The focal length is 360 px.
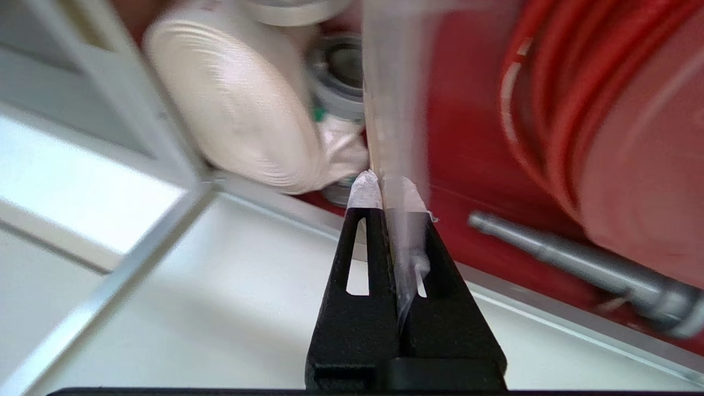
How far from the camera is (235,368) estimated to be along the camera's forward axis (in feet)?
1.411

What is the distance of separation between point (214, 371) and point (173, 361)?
0.052 meters

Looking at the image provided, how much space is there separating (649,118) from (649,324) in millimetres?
397

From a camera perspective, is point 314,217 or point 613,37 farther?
point 314,217

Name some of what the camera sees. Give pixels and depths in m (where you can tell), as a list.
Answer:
- dull metal nozzle [577, 265]: 0.475 m
- inspection card [393, 109]

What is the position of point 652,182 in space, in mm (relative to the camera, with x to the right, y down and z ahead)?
(223, -11, 263)

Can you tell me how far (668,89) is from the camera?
215 mm

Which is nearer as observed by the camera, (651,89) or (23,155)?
(651,89)

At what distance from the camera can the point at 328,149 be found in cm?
46.7

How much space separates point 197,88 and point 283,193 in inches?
7.95

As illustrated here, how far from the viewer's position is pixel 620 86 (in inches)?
9.17

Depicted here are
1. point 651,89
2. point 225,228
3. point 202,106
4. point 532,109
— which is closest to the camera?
point 651,89

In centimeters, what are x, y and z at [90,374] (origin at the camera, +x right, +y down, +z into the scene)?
(-31.3, 21.1, 42.6)

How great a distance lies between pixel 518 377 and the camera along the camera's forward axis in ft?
1.436

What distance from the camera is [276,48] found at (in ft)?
1.153

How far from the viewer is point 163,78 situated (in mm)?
388

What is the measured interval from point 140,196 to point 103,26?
0.338 m

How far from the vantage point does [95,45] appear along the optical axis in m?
0.332
